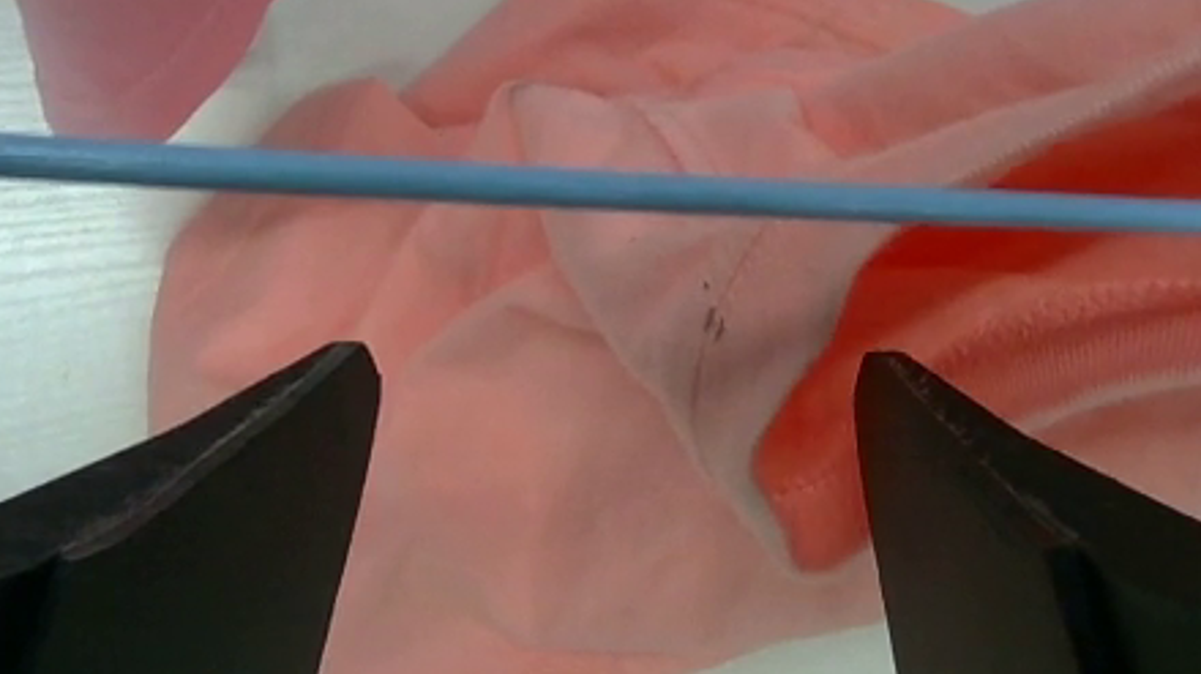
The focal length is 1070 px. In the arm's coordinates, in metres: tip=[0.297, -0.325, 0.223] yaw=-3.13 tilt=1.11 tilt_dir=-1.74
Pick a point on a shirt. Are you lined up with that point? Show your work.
Shirt: at (580, 478)
Where the gripper would land if lowered vertically: (455, 408)
Error right in the image ≈ 0.031 m
Error up in the image ≈ -0.016 m
Image right, in the arm's axes = (cos(yaw), sin(yaw)) = (cos(-3.13), sin(-3.13)) = (-1.000, -0.012)
Image up, in the arm's axes = (-sin(yaw), cos(yaw)) = (0.012, -1.000)
Move = error right · image right + error up · image up = 0.031 · (-1.000, -0.012) + (-0.016) · (0.012, -1.000) = (-0.031, 0.016) m
New position = tip + move = (0.297, -0.325) + (-0.031, 0.016) = (0.266, -0.309) m
Length of the move = √((-0.031)² + 0.016²) = 0.035 m
Lined up (within 0.02 m)? 0.035 ≥ 0.02, so no
